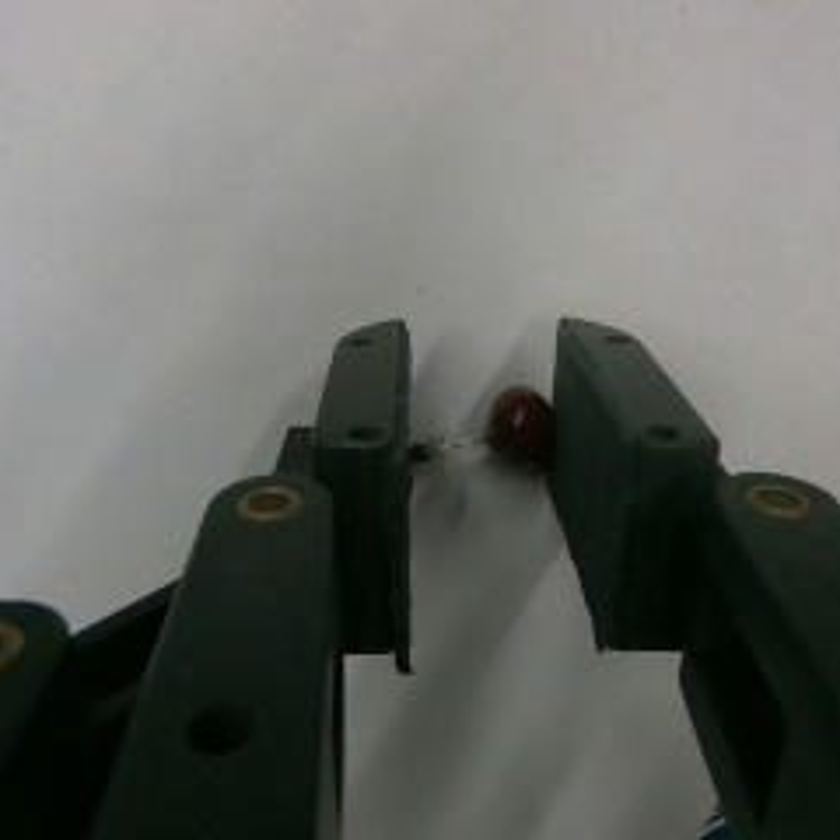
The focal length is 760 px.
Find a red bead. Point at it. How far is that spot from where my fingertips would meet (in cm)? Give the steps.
Where the fingertips would meet: at (498, 433), depth ≈ 11.2 cm
Red bead: at (519, 418), depth ≈ 10.6 cm
Ahead = object depth - fingertip depth = 10.6 - 11.2 = -0.6 cm
Right of the fingertips ≈ 0.3 cm
Down from the fingertips ≈ -0.2 cm
Straight-line distance = √(ahead² + right² + down²) = √((-0.6)² + 0.3² + (-0.2)²) = 0.7 cm
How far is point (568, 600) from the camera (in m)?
0.108
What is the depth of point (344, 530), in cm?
8.0
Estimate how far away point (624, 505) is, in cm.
7.8
